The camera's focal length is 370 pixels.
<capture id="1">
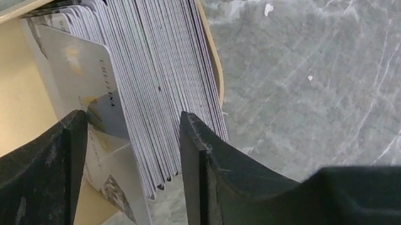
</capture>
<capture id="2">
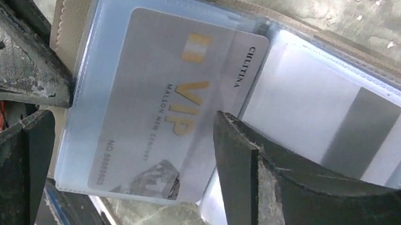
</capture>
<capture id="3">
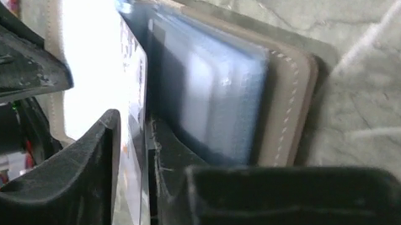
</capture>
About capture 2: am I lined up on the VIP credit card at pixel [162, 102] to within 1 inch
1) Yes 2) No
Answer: 1
